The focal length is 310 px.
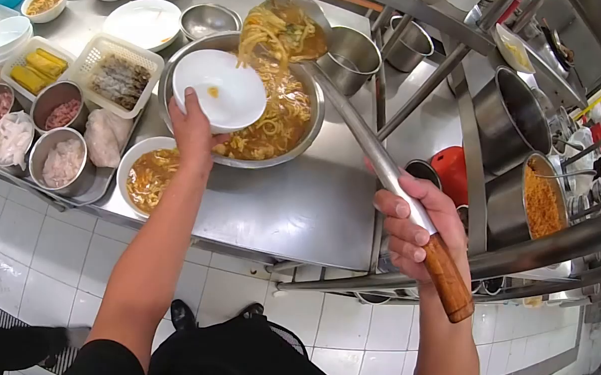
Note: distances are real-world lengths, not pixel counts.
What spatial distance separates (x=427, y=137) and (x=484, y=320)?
5.779 feet

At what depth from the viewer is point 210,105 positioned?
540mm

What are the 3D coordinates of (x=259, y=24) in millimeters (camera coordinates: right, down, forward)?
(-51, -241, 407)

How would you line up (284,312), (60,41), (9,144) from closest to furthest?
(9,144) < (60,41) < (284,312)

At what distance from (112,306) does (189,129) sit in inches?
10.93

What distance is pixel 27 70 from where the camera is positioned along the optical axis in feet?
1.74

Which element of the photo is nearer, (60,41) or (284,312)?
(60,41)

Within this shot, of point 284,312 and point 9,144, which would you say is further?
point 284,312

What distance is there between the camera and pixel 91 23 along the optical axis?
2.241 feet

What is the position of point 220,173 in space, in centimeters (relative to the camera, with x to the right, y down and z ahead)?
(-17.7, -3.1, 66.8)

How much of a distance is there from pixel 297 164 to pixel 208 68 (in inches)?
11.96

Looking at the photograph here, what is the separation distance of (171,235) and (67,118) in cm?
47.4

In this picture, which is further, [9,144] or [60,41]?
[60,41]

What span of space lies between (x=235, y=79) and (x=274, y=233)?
1.086ft

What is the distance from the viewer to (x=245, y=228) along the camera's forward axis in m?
0.65

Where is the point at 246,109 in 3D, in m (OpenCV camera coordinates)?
(-0.096, -0.141, 0.540)

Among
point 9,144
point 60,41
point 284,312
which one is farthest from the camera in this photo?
point 284,312

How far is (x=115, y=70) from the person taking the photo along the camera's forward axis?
618 mm

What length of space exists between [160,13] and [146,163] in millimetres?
509

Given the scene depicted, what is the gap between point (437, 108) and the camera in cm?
99.3

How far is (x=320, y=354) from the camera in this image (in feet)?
4.59

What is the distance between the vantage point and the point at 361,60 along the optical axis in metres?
0.84

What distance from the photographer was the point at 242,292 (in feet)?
4.64
